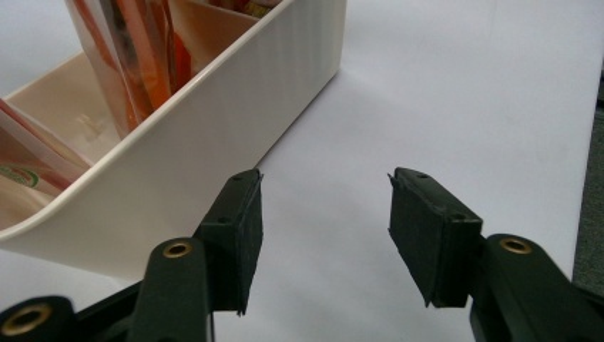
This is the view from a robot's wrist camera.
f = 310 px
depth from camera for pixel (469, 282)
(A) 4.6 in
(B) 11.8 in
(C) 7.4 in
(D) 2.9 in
(D)
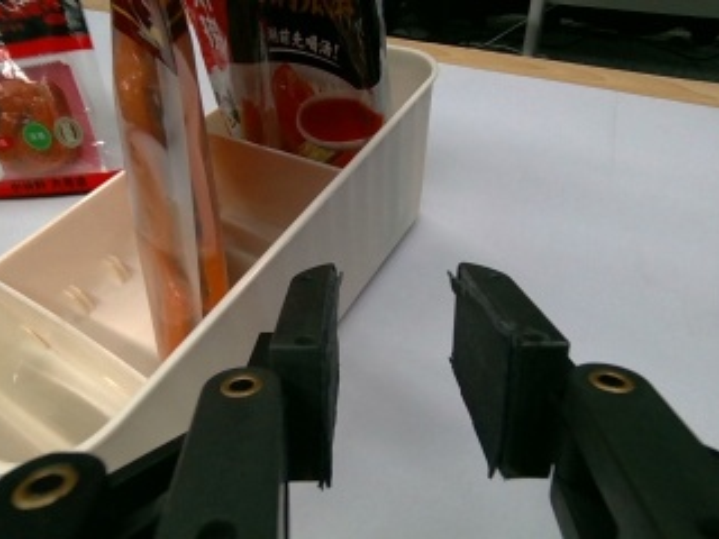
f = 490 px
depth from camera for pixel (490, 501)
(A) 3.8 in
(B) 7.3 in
(B)
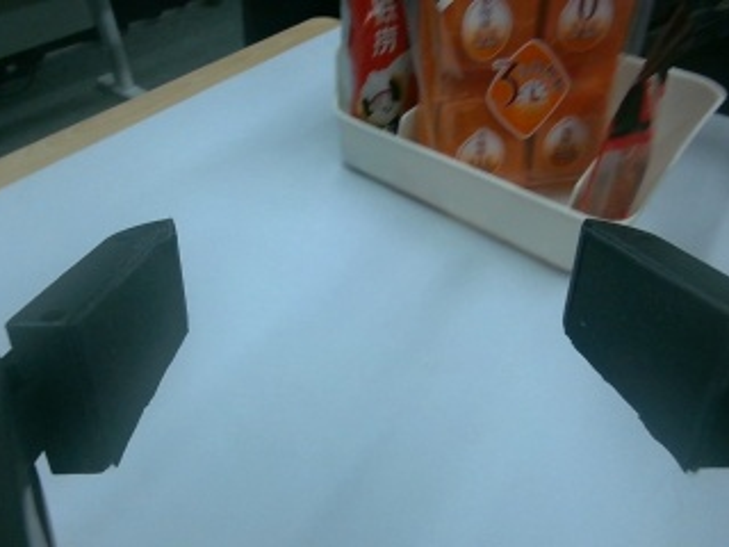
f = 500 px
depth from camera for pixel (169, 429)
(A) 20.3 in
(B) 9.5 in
(B)
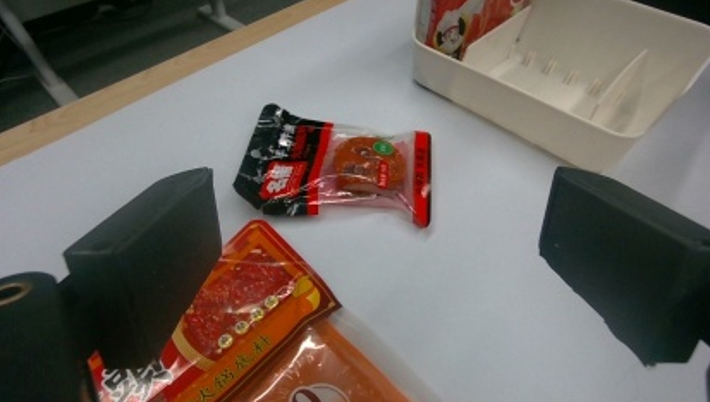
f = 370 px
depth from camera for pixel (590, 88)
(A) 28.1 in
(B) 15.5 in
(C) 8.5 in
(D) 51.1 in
(B)
